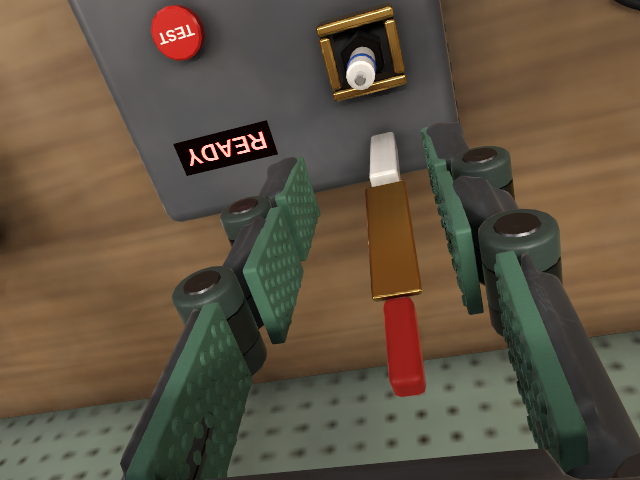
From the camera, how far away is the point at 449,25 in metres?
0.328

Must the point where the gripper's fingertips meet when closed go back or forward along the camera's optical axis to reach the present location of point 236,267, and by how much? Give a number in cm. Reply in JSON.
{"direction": "back", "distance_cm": 3.7}

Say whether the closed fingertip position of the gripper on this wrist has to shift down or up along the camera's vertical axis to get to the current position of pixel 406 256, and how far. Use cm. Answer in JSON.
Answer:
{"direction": "down", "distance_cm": 2.0}

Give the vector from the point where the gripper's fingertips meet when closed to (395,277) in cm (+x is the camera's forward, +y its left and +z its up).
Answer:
(3.9, -1.5, -2.9)

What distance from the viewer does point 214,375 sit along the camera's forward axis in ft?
0.345

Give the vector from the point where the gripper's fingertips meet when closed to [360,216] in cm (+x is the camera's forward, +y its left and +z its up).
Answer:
(23.3, -1.6, 0.5)

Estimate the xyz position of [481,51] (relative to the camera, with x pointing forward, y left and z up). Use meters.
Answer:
(0.334, -0.104, 0.121)

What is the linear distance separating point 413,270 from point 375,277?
15mm

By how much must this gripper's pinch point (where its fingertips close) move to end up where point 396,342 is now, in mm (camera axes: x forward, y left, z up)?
(17, -12, -50)

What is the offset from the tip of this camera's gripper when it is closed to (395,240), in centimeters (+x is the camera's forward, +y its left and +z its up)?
(5.3, -1.7, -1.4)

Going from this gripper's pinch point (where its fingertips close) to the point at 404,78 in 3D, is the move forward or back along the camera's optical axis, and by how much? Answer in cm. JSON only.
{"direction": "forward", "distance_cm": 10.3}

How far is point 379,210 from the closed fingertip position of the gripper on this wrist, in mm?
71

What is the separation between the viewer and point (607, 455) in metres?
0.067

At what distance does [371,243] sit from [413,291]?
0.110 ft

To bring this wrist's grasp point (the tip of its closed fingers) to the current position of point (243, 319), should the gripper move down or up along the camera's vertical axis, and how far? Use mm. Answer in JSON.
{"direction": "down", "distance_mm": 32}

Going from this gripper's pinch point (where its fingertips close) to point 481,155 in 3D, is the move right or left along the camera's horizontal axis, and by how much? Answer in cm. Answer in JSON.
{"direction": "right", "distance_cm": 2.9}

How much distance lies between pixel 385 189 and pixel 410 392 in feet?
0.338

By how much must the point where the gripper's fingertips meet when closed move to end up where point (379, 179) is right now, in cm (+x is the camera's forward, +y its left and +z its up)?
(8.6, -1.4, 1.6)

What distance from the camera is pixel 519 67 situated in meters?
0.337

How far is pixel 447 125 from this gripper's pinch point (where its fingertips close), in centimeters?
3.5
